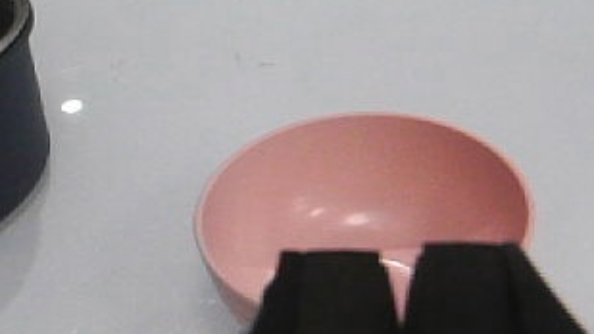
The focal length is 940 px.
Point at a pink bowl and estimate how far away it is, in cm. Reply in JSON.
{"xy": [381, 183], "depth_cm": 43.5}
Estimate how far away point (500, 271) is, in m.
0.109
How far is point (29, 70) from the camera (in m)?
0.465
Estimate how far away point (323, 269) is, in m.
0.109
